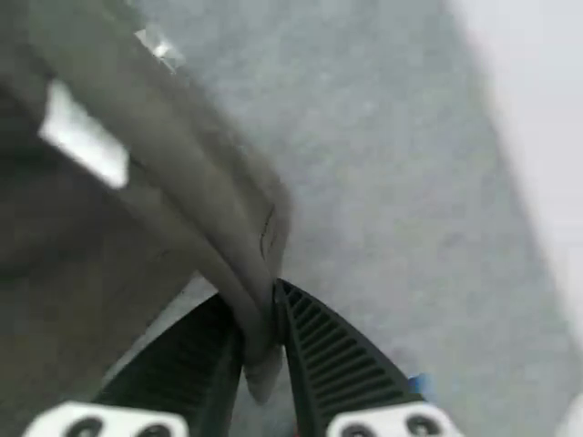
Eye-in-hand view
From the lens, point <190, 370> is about 89 millimetres away.
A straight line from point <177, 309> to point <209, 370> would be 95 millimetres long.
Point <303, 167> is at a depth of 223 millimetres.
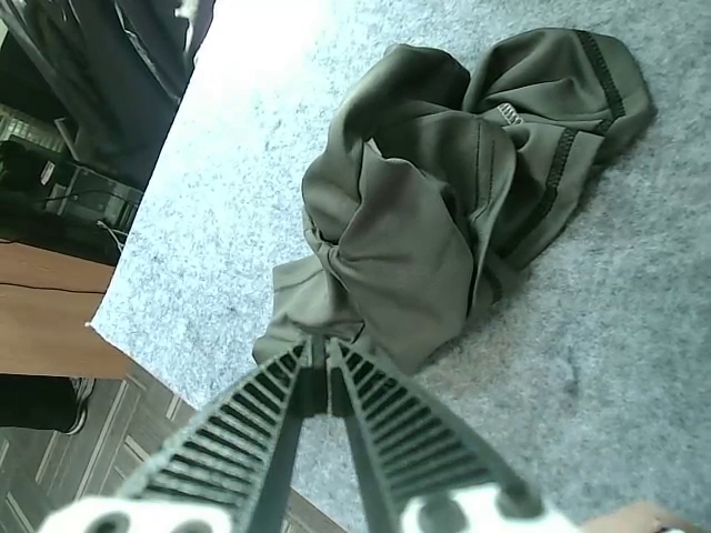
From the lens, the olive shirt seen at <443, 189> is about 235 millimetres away.
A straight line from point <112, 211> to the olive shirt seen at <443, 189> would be 1466 millimetres long.
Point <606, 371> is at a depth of 235 millimetres.
